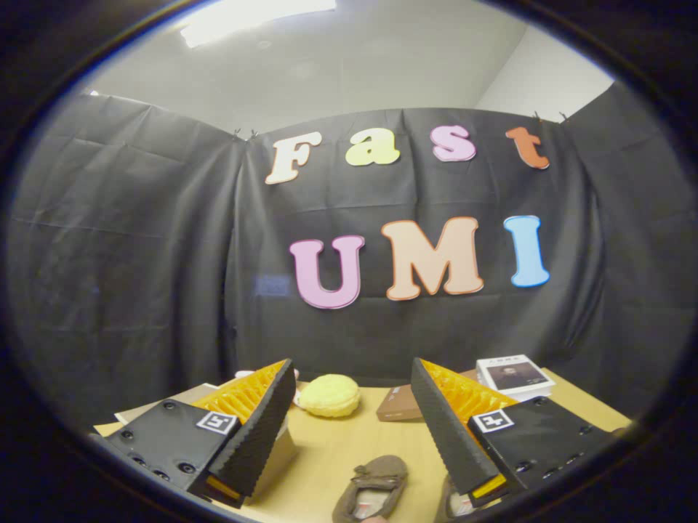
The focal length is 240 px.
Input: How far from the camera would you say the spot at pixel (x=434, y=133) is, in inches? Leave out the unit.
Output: 36.0
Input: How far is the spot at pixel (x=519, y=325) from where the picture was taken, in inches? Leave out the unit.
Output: 27.9
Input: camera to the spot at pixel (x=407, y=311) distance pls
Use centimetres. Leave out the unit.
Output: 84.6
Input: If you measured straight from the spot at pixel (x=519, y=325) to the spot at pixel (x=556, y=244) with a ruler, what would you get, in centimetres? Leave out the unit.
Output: 41.0
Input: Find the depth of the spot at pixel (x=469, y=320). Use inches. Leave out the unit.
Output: 30.6
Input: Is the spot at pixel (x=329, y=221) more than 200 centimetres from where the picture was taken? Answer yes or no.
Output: no
